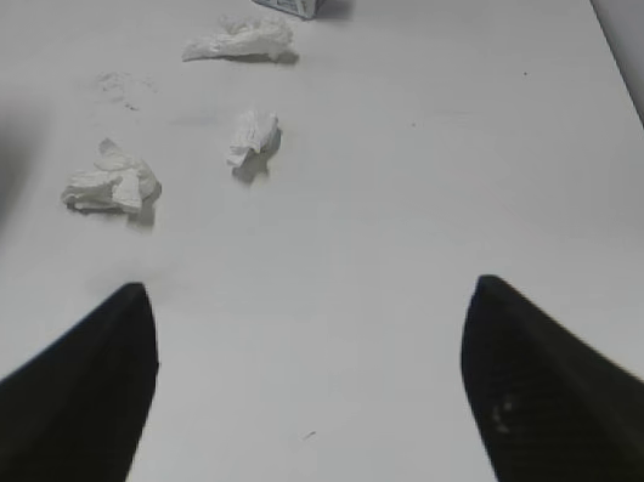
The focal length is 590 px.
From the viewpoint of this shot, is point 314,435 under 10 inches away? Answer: no
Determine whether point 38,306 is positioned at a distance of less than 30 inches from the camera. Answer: yes
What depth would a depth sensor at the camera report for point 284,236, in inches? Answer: It's about 15.9 inches away.
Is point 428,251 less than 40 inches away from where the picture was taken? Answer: yes
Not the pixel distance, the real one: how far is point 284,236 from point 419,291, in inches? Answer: 3.8 inches or so.
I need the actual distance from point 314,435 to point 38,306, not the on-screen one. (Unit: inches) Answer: Estimated: 7.4 inches.
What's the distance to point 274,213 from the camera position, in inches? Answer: That's 16.3 inches.
